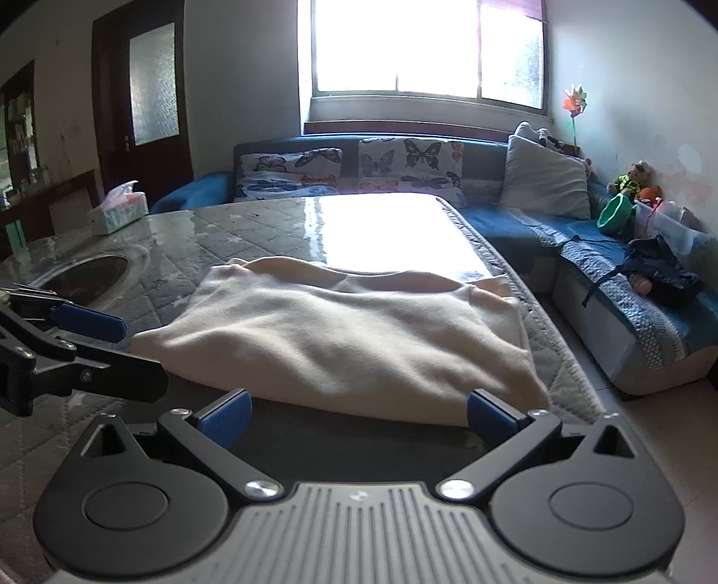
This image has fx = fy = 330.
- Okay, how far behind pixel <174, 357> does pixel <489, 73> sit, in m?
= 1.99
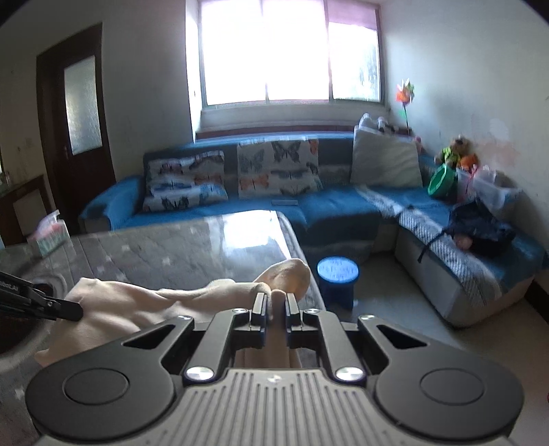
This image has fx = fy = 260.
- Okay, how far behind pixel <267, 432> does pixel <99, 105> sit, in m?
= 1.56
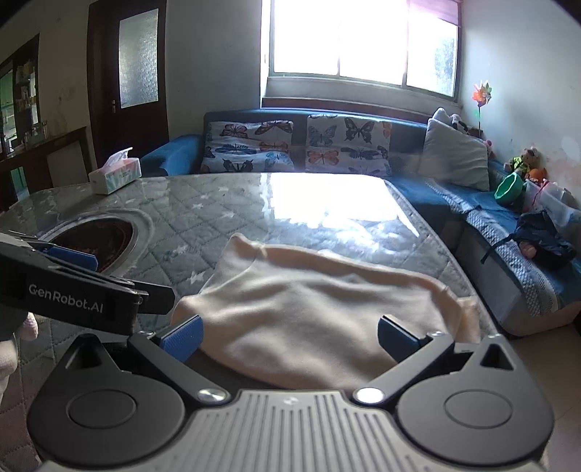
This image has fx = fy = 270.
- Okay, how far behind pixel <157, 377> does pixel <324, 93> sit, in m?
= 2.21
